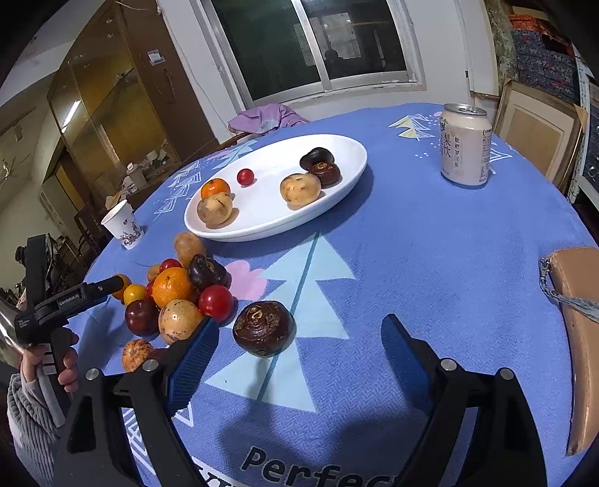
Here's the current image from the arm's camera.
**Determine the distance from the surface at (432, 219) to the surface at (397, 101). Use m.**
About 1.261 meters

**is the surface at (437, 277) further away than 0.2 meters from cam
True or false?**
False

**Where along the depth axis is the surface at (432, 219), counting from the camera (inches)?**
About 7.7 inches

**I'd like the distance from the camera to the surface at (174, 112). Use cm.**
About 99.3 centimeters

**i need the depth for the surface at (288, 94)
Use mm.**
About 1229 millimeters

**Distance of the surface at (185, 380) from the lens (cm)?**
About 7.0 centimeters

